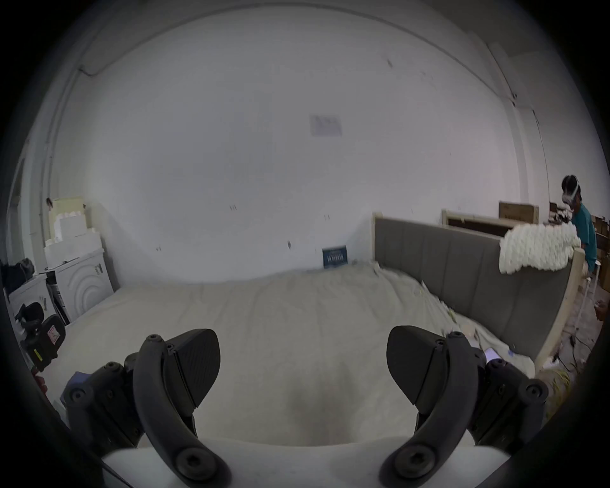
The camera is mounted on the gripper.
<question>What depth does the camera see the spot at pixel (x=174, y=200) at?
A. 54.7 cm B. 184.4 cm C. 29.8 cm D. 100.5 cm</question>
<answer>D</answer>
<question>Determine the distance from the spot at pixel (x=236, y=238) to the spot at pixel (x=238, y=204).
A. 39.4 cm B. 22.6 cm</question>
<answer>B</answer>
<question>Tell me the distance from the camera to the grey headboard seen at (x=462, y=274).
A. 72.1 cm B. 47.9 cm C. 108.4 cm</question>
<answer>B</answer>
